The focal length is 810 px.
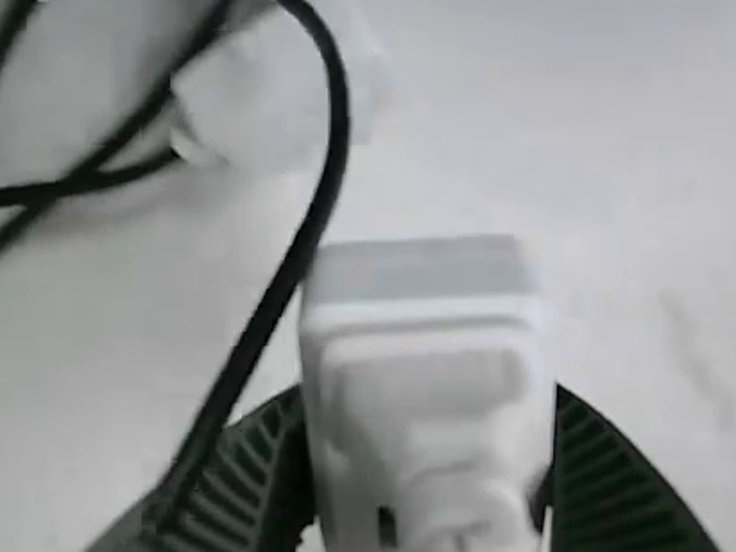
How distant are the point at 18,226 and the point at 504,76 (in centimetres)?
13.5

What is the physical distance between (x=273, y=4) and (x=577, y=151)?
3.32 inches

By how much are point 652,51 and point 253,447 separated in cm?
15.1

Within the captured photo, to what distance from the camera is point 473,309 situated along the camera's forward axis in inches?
4.00

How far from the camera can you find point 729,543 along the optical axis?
0.205 metres

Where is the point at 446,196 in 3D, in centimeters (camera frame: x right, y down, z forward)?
(2.1, -2.1, 21.1)

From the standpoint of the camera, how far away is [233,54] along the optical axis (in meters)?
0.187

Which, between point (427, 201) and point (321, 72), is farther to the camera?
point (427, 201)

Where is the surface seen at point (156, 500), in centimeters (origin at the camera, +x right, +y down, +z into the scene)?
(-2.6, 2.8, 10.1)

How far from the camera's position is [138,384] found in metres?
0.224

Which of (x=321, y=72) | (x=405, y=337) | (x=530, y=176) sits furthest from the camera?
(x=530, y=176)

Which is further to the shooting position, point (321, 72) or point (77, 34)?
point (77, 34)

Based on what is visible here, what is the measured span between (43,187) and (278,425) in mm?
131

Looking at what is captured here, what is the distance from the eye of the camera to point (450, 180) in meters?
0.211

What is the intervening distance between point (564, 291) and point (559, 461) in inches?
4.19

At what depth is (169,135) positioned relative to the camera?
21.7 cm

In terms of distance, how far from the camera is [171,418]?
22.3 cm

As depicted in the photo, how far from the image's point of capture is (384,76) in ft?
0.692

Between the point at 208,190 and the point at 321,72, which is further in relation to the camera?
the point at 208,190

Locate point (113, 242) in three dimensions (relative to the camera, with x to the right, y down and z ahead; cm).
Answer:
(-6.9, -0.9, 22.3)

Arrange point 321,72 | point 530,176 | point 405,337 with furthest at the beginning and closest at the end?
point 530,176, point 321,72, point 405,337

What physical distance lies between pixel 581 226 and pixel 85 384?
0.140 meters

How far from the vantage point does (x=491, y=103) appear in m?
0.209
